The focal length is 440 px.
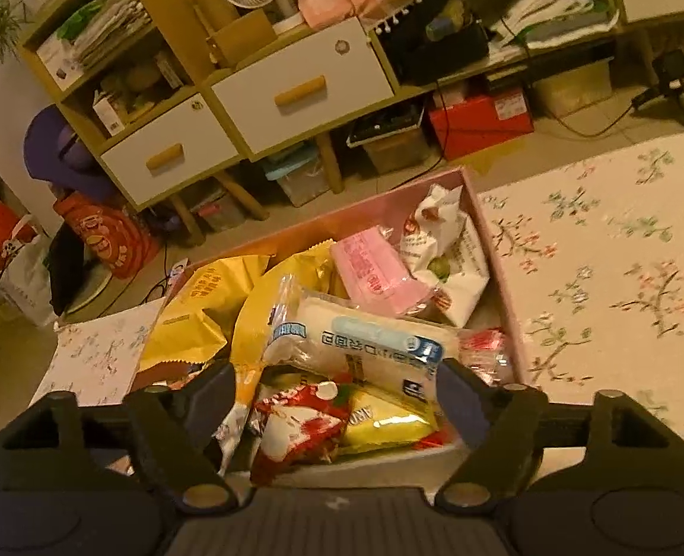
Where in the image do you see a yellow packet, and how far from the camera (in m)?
(385, 418), 0.204 m

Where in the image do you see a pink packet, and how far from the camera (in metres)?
(372, 269), 0.247 metres

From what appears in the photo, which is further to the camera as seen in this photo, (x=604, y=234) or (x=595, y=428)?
(x=604, y=234)

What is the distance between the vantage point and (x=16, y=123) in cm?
125.8

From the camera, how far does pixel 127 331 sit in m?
0.437

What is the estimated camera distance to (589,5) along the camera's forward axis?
69.3cm

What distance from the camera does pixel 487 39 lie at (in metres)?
0.812

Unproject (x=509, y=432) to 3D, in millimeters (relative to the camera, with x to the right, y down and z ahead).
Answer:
(31, 29, 74)

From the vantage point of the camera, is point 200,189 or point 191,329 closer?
point 191,329

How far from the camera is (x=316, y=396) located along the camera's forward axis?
0.665 feet

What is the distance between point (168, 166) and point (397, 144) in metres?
0.581

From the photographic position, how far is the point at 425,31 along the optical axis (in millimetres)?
776

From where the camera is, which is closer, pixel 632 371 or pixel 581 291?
pixel 632 371

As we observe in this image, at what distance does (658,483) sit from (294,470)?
6.10 inches

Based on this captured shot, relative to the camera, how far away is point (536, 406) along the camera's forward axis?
83 mm

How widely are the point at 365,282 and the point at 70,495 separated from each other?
7.93 inches

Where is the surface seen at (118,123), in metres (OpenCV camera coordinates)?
(-0.580, -0.397, 0.991)

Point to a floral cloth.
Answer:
(652,287)

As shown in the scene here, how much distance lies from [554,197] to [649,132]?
713mm

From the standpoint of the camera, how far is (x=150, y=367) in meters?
0.270
